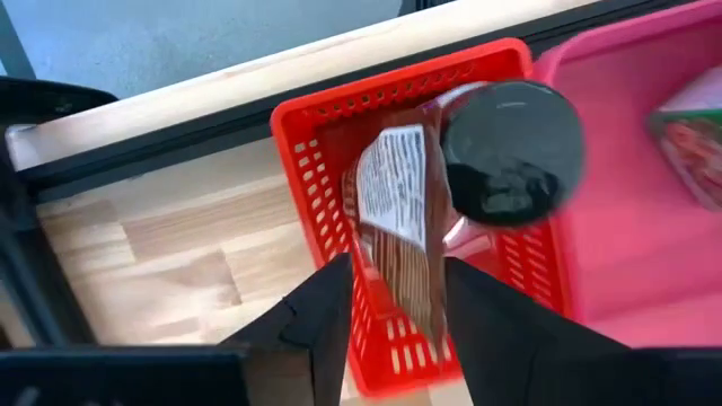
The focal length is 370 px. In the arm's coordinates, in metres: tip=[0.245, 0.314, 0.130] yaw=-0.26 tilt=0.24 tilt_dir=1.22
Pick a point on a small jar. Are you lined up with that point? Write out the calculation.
Small jar: pixel (455, 190)
Where the gripper would land: (390, 251)
Offset right in the picture ≈ 0.016 m
Offset up in the picture ≈ 0.024 m
Picture right, in the arm's axes = (cos(yaw), sin(yaw)) = (cos(-0.26), sin(-0.26)) = (0.966, -0.257)
Picture up, in the arm's axes = (-sin(yaw), cos(yaw)) = (0.257, 0.966)
Move = offset right × picture right + offset up × picture up = 0.016 × (0.966, -0.257) + 0.024 × (0.257, 0.966) = (0.022, 0.019) m
Target = tip + move = (0.245, 0.314) + (0.022, 0.019) = (0.267, 0.333) m
Length of the move = √(0.022² + 0.019²) = 0.029 m
Lined up (within 0.02 m)? 0.029 ≥ 0.02, so no
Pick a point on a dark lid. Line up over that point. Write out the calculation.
Dark lid: pixel (513, 152)
Where the gripper would land: (390, 251)
Offset right in the picture ≈ 0.032 m
Offset up in the picture ≈ 0.034 m
Picture right, in the arm's axes = (cos(yaw), sin(yaw)) = (cos(-0.26), sin(-0.26)) = (0.966, -0.257)
Picture up, in the arm's axes = (-sin(yaw), cos(yaw)) = (0.257, 0.966)
Move = offset right × picture right + offset up × picture up = 0.032 × (0.966, -0.257) + 0.034 × (0.257, 0.966) = (0.040, 0.025) m
Target = tip + move = (0.245, 0.314) + (0.040, 0.025) = (0.285, 0.339) m
Length of the move = √(0.040² + 0.025²) = 0.047 m
Lined up before moving (within 0.02 m)? 0.047 ≥ 0.02, so no
